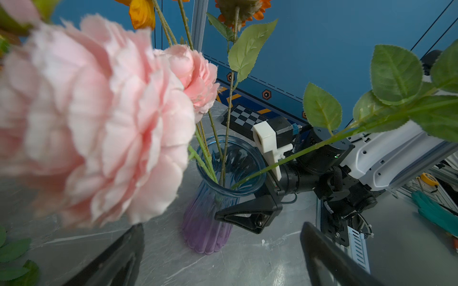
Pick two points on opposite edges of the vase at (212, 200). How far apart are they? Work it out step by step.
Actual span ~ 22.2 cm
Opposite edges: (186, 243), (249, 143)
Span in pixels = sqrt((249 - 186)**2 + (243 - 143)**2) = 118 px
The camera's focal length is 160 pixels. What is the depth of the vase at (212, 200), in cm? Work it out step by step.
Distance = focal length * actual span / span in pixels = 160 * 22.2 / 118 = 30.1 cm
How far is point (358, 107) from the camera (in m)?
0.154
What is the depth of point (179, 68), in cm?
12.8
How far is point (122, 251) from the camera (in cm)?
7.0
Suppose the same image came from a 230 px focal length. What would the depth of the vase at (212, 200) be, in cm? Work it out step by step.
Distance = focal length * actual span / span in pixels = 230 * 22.2 / 118 = 43.3 cm
